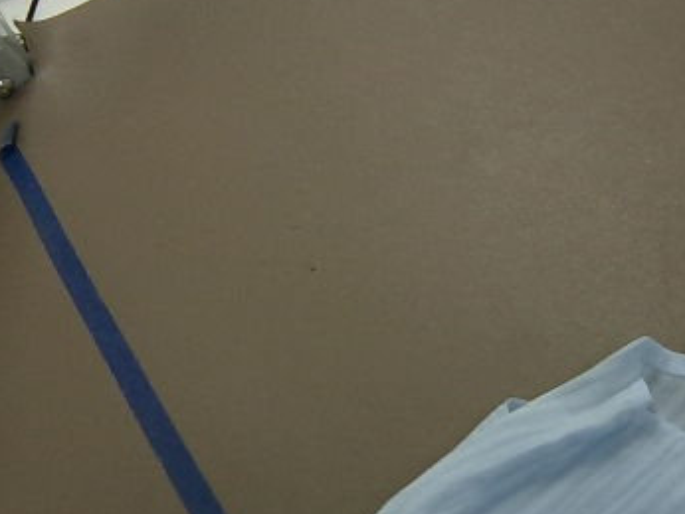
Camera distance of point (80, 437) (inches)? No need to be exact.
Answer: About 13 in.
Tell me the distance between the camera and point (644, 4). Measure in inches. No need to be exact.
Answer: About 13 in.
How far off is point (244, 228) from whoever took this picture (inches)? No need to be exact.
Answer: About 14 in.
Which is closer: point (272, 485), point (36, 244)?
Answer: Point (272, 485).
